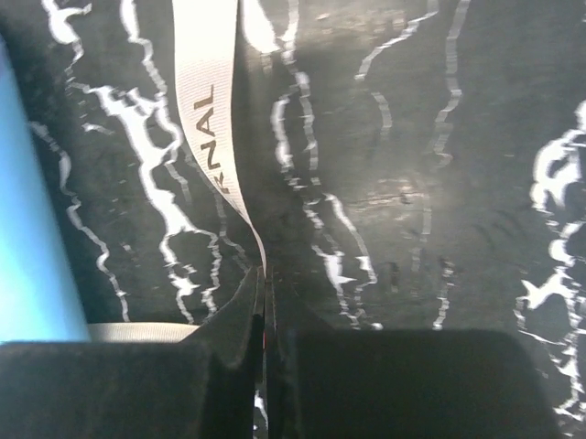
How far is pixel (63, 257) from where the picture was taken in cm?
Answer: 16.3 cm
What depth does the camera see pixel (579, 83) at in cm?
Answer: 14.6 cm
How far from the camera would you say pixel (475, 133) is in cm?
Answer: 15.1 cm
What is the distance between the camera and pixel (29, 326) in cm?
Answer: 16.4 cm
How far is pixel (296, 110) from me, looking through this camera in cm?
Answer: 14.7 cm
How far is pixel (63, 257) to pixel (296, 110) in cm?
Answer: 11.5 cm
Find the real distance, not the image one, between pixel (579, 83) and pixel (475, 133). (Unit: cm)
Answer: 3.8 cm
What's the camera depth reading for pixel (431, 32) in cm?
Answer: 14.0 cm
